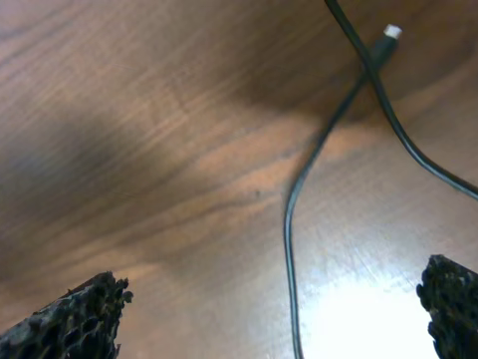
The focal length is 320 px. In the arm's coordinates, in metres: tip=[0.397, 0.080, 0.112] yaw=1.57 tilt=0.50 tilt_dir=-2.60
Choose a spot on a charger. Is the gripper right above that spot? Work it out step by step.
Charger: pixel (288, 215)
Going straight down, the gripper lands at: (311, 232)
Error right in the picture ≈ -0.015 m
Error up in the picture ≈ 0.011 m
Picture right, in the arm's axes = (cos(yaw), sin(yaw)) = (cos(1.57), sin(1.57)) = (0.001, 1.000)
Picture up, in the arm's axes = (-sin(yaw), cos(yaw)) = (-1.000, 0.001)
Move = error right · picture right + error up · picture up = -0.015 · (0.001, 1.000) + 0.011 · (-1.000, 0.001) = (-0.011, -0.015) m
New position = tip + move = (0.397, 0.080) + (-0.011, -0.015) = (0.386, 0.065) m
Length of the move = √((-0.011)² + (-0.015)²) = 0.019 m
Lined up (within 0.02 m)? 0.019 < 0.02, so yes
